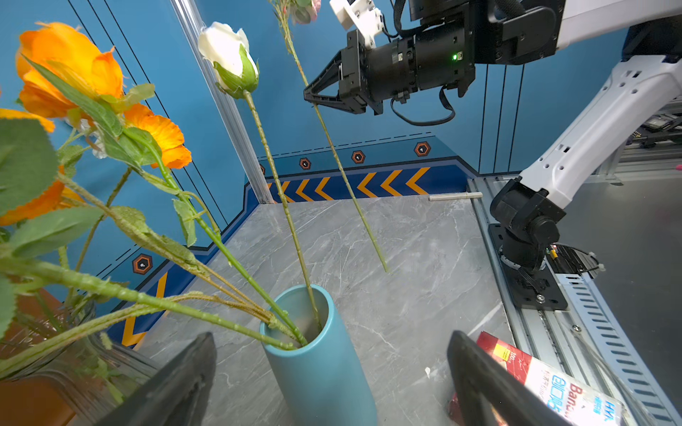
[request] Suppose the picture is drawn on a screen starting at its top row. Which shows up first, the blue vase or the white rose at 228,55?
Options: the white rose | the blue vase
[reply] the white rose
[request] Which side of the frame, left or right, holds the white rose at 228,55?
Options: right | left
[reply] left
[request] Picture a shutter sliding down over the image from the top. Which gets covered first: the white rose at 228,55 or the blue vase?
Options: the white rose | the blue vase
[reply] the white rose
